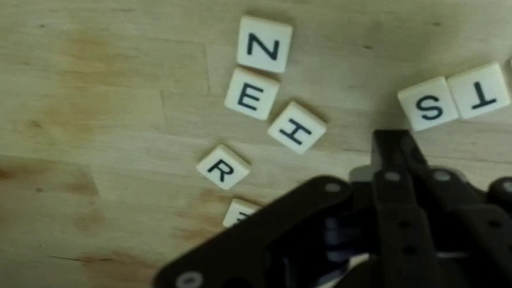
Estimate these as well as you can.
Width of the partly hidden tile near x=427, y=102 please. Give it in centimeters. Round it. approximately 2cm
